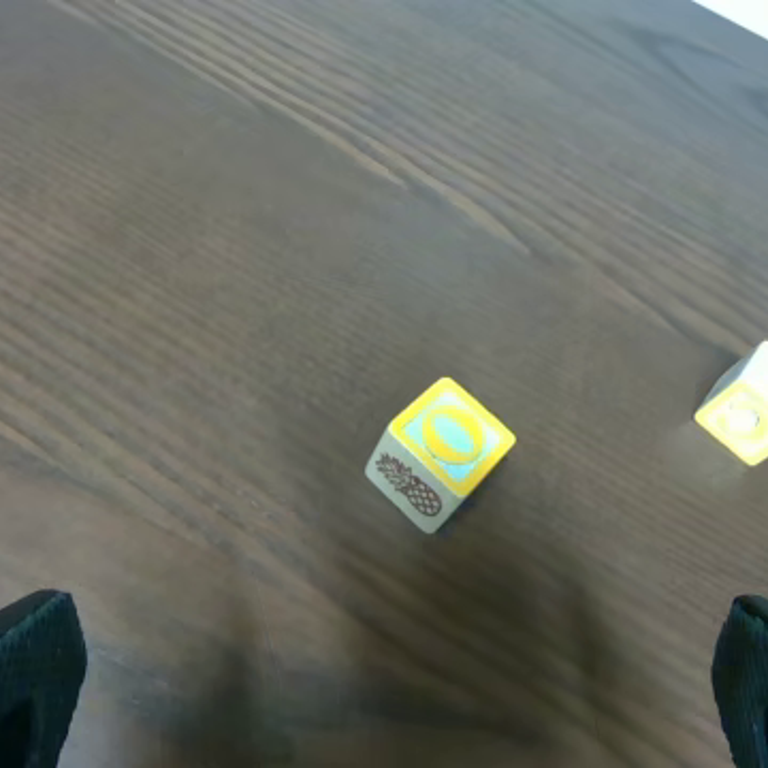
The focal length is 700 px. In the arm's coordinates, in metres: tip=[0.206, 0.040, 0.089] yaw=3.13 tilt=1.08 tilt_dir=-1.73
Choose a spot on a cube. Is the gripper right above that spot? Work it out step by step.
Cube: at (446, 440)
Going straight down, the gripper lands at: (280, 734)
Offset right in the image ≈ 0.035 m
Offset up in the image ≈ 0.072 m
Image right, in the arm's axes = (cos(yaw), sin(yaw)) = (cos(3.13), sin(3.13)) = (-1.000, 0.012)
Image up, in the arm's axes = (-sin(yaw), cos(yaw)) = (-0.012, -1.000)
Move = offset right × image right + offset up × image up = 0.035 × (-1.000, 0.012) + 0.072 × (-0.012, -1.000) = (-0.036, -0.072) m
New position = tip + move = (0.206, 0.040) + (-0.036, -0.072) = (0.170, -0.032) m
Distance to move = √((-0.036)² + (-0.072)²) = 0.080 m
Lined up (within 0.02 m)? 0.080 ≥ 0.02, so no
